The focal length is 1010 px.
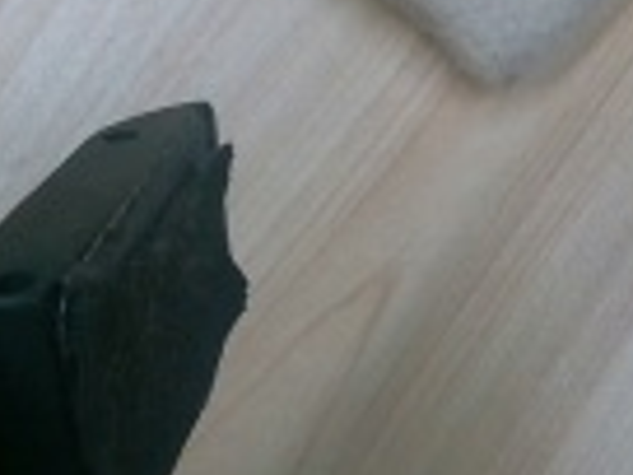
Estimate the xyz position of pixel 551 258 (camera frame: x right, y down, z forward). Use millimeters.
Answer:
(43, 4, 178)

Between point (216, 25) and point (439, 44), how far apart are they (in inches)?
1.62

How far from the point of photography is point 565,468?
172mm

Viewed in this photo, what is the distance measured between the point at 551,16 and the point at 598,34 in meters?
0.02

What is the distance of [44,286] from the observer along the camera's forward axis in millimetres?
77

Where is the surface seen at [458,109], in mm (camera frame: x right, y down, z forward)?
(27, -24, 183)

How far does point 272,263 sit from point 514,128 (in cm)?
5.0

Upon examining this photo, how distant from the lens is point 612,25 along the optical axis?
184 mm

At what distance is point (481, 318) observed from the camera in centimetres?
17.7

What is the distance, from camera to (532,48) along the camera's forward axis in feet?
0.57

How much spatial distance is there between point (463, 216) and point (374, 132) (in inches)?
0.87

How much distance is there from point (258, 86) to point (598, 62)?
0.06 metres

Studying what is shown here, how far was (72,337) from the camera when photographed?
0.08m

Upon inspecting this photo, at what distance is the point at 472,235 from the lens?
17.9 centimetres

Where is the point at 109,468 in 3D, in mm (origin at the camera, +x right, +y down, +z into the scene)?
(-15, 18, 82)

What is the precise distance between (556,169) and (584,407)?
4.3 cm

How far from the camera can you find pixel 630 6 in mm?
184

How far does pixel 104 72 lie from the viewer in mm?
188
